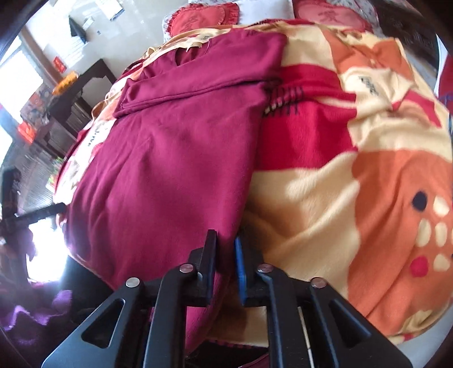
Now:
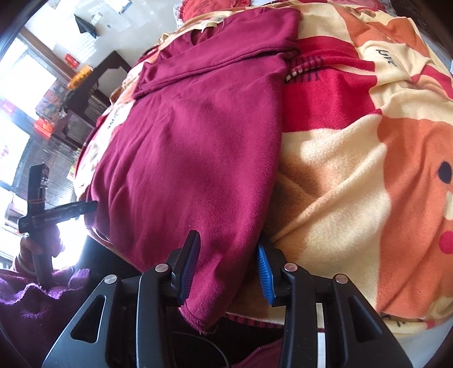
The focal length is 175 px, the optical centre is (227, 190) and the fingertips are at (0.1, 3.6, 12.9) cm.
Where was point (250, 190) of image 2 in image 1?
[221, 229]
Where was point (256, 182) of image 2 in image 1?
[226, 222]
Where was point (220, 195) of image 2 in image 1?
[195, 233]
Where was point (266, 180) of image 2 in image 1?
[234, 220]
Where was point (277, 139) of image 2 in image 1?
[247, 177]
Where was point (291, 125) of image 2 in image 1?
[266, 163]
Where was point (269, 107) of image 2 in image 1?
[244, 142]
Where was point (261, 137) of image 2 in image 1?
[233, 175]
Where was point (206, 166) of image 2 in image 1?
[182, 203]
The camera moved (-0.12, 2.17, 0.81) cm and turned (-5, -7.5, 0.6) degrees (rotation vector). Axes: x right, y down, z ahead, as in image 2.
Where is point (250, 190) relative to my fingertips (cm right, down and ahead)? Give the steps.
In image 1: (221, 229)
Lens distortion: too large to triangulate
Depth by eye ~ 13.2 cm
Right of the camera = (x - centre x) * depth / focal length = (250 - 227) * 13.2 / 175 = 1.7 cm
Down from the camera = (y - centre y) * depth / focal length = (190 - 190) * 13.2 / 175 = 0.0 cm
Offset = (right, down, depth) - fingertips = (1.7, 0.0, 13.2) - (0.1, 3.6, 12.9) = (1.6, -3.6, 0.3) cm
Between the fingers? no
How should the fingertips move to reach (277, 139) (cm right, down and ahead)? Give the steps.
In image 1: (247, 177)
Lens distortion: too large to triangulate
Depth by eye ~ 14.0 cm
Right of the camera ~ 4.3 cm
Down from the camera ~ -4.4 cm
Offset = (right, down, depth) - fingertips = (4.3, -4.4, 14.0) - (0.1, 3.6, 12.9) = (4.2, -8.0, 1.1) cm
Between the fingers? no
